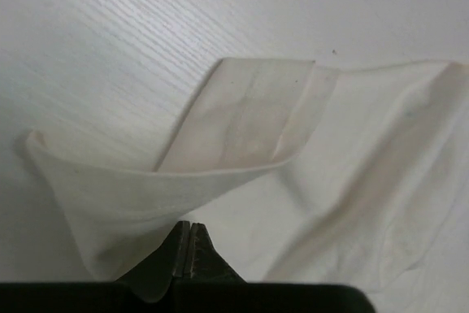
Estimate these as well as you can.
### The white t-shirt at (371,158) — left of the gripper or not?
Nope.

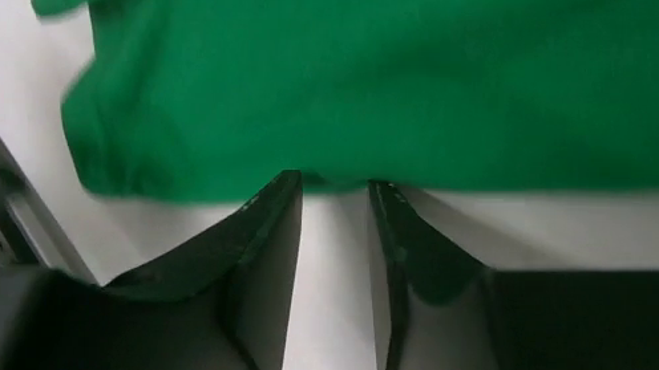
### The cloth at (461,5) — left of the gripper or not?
Nope.

